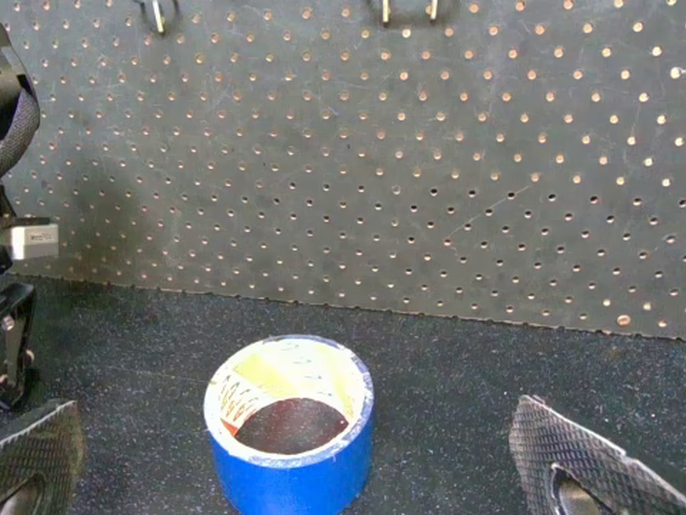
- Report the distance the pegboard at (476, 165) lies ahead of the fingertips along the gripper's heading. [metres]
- around 0.238 metres
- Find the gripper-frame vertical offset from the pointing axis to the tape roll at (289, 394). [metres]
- down 0.145 metres
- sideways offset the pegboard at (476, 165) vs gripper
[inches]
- right 4.6 inches
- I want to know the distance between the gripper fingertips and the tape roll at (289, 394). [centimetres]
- around 21.1 centimetres
